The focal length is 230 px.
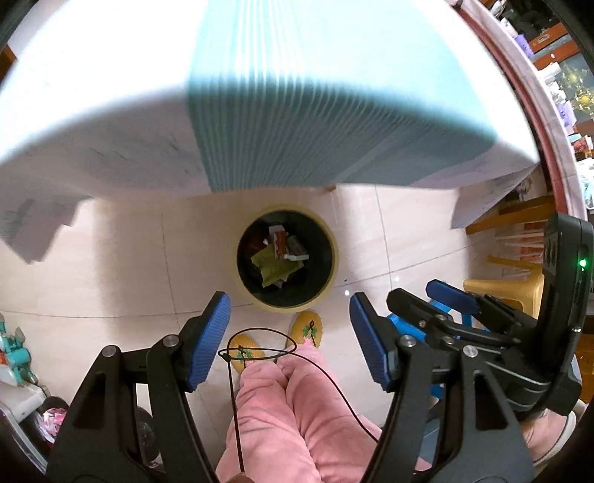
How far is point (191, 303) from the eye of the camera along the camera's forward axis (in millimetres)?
672

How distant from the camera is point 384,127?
11.6 centimetres

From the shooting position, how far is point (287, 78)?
0.081 meters

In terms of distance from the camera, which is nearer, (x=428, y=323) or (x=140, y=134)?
(x=140, y=134)

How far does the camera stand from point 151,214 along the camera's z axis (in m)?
0.661

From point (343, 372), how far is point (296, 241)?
1.794ft

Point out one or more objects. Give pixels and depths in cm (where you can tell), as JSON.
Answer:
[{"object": "yellow stool", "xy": [498, 290]}, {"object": "ribbed blue mat", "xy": [316, 112], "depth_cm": 9.9}, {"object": "white cloth", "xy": [93, 123]}, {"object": "green packet", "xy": [275, 266], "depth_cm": 64.3}, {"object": "black cord", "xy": [260, 342]}]

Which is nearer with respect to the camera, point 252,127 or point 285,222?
point 252,127

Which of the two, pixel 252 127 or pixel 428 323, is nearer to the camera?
pixel 252 127

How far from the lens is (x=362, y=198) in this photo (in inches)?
31.20

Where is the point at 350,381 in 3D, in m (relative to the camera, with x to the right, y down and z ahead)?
(0.237, 0.580, 0.746)

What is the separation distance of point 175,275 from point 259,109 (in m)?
0.705

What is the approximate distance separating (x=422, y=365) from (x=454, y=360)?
0.021 meters

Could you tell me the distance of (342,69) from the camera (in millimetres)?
87

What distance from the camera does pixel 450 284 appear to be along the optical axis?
85.9 cm

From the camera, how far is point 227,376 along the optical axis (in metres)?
0.658

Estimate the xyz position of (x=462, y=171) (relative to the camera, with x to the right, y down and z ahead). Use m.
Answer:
(0.183, -0.067, 0.185)

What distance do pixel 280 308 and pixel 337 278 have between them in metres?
0.324
